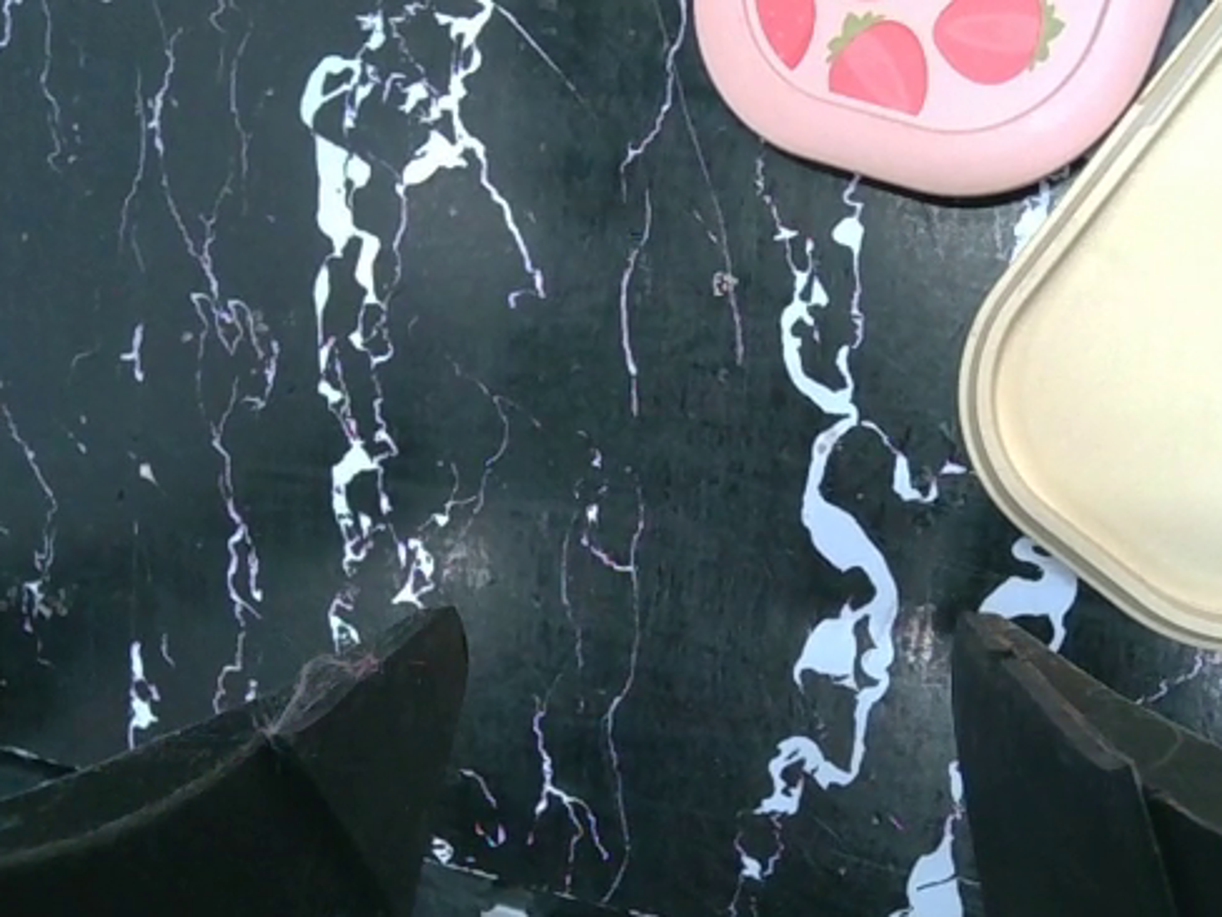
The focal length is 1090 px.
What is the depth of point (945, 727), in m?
0.253
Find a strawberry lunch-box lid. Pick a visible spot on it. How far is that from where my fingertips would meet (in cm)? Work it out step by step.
Where the fingertips would meet: at (698, 636), depth ≈ 14.9 cm
Strawberry lunch-box lid: at (927, 26), depth ≈ 22.9 cm
Ahead = object depth − fingertip depth = 22.9 − 14.9 = 8.0 cm
Right of the fingertips ≈ 4.4 cm
Down from the fingertips ≈ -12.0 cm
Distance = √(ahead² + right² + down²) = √(8.0² + 4.4² + (-12.0)²) = 15.1 cm
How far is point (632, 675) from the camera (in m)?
0.276
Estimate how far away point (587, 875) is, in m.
0.286
